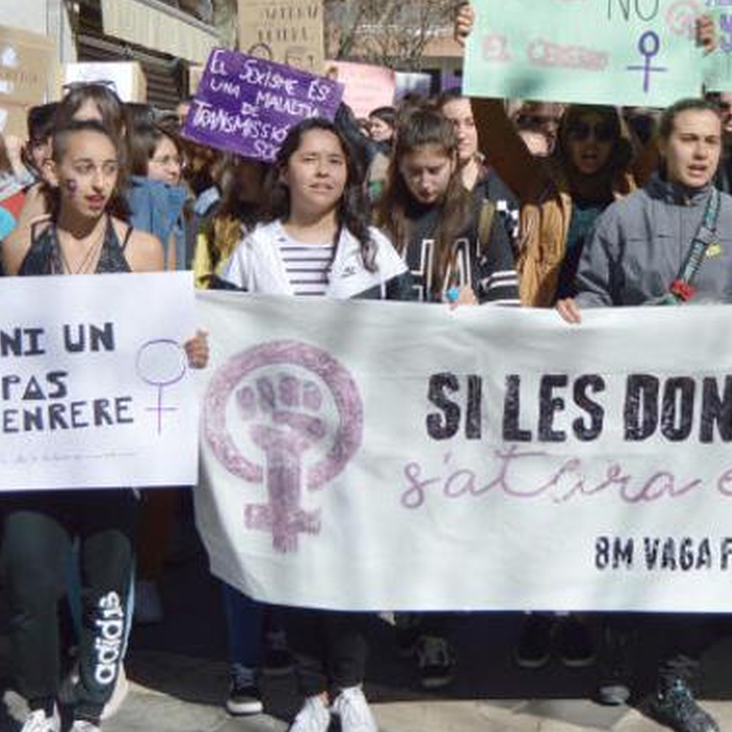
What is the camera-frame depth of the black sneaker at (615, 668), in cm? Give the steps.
Edges: (618, 621), (609, 706)
Real span across the line of sight ≈ 27.4 cm
Span in the image = √((618 - 609)² + (706 - 621)²) = 85 px
Focal length ≈ 1650 px
Depth = focal length · real span / span in the image = 1650 · 27.4 / 85 = 531.9 cm
